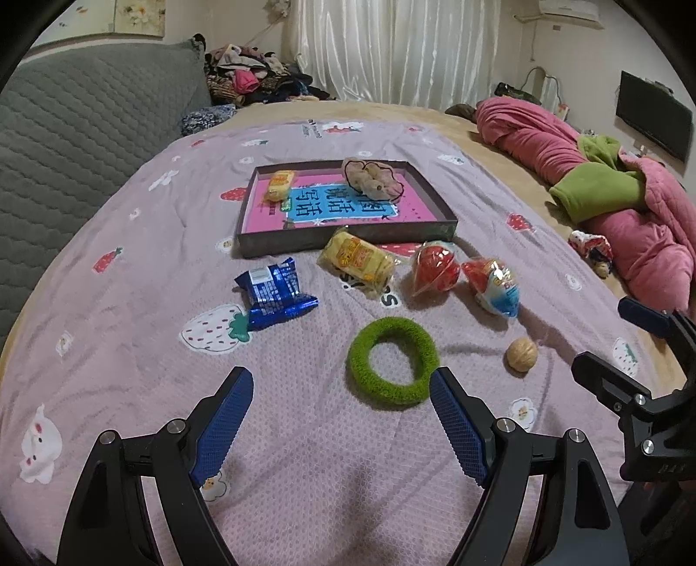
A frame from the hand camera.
### From this vantage point, how far off is the point at x=526, y=190, in cm?
It's about 55.9 centimeters away.

### Camera distance of the point at x=430, y=261, in cm?
About 25.1 centimeters from the camera.

### Which one is closer to the lens, the point at x=391, y=338 or the point at x=193, y=250, in this image?
That's the point at x=391, y=338.

### Please tell me whether the point at x=266, y=103 or the point at x=401, y=388 is farther from the camera.
The point at x=266, y=103 sits farther back.

### Depth of the point at x=310, y=234 from the viewer, in cm?
Approximately 32.7 centimeters.

